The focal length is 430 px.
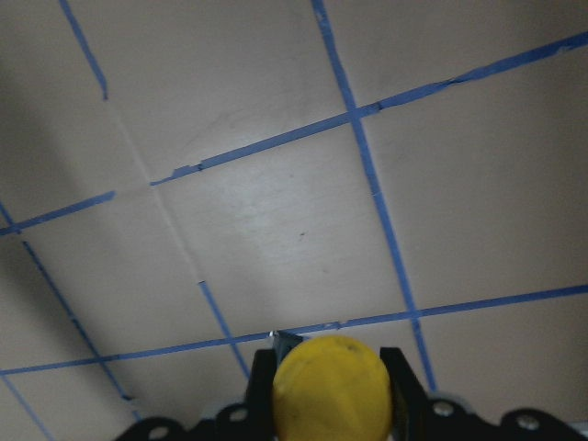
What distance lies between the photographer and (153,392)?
1.994 feet

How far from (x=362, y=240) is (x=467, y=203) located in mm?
109

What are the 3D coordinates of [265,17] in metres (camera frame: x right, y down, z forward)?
(-0.026, -0.180, 0.378)

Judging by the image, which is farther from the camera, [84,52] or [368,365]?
[84,52]

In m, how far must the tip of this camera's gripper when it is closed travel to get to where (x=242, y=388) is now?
0.453

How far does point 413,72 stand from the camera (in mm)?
375

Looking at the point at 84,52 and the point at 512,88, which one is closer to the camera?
the point at 512,88

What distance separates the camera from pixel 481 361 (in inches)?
19.19

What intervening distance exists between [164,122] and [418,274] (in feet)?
1.011

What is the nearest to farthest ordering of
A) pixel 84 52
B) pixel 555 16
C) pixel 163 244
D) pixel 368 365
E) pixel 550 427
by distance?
pixel 550 427
pixel 368 365
pixel 555 16
pixel 84 52
pixel 163 244

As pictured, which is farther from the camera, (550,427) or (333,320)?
(333,320)

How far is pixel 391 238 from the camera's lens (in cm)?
44.4

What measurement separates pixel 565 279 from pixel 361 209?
21.7cm

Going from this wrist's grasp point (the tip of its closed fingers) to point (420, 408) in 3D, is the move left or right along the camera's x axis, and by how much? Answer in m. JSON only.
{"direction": "right", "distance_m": 0.022}

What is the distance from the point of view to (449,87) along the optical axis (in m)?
0.375

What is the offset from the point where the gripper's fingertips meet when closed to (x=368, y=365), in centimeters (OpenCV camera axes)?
(1.0, -1.5, -3.4)

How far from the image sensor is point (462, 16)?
351 mm

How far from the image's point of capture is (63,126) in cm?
45.8

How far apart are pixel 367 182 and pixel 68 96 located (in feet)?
1.053

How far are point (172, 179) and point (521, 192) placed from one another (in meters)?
0.351

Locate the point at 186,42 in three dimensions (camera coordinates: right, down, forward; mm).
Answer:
(-103, -166, 399)

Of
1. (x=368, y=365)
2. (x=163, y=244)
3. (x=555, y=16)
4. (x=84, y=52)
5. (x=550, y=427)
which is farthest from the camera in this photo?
(x=163, y=244)

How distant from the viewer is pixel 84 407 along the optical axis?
651 mm

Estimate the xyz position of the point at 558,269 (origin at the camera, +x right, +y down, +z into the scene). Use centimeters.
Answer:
(26.2, 4.9, 42.6)

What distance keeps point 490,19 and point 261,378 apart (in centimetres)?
34.7

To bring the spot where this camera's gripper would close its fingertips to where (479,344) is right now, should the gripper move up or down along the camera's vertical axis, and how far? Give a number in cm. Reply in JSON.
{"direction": "down", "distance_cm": 8.1}

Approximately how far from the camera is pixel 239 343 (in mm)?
541
